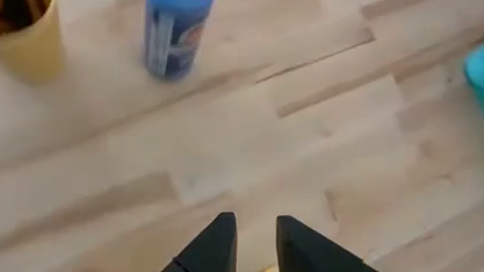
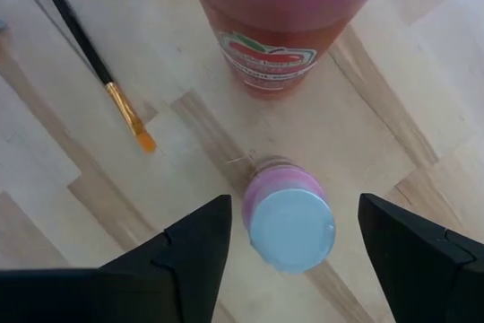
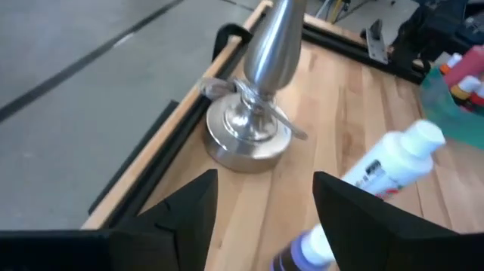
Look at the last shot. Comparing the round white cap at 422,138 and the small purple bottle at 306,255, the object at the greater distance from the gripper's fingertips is the round white cap.
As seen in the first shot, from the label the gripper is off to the right.
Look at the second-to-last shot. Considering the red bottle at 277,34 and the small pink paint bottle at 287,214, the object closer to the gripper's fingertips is the small pink paint bottle.
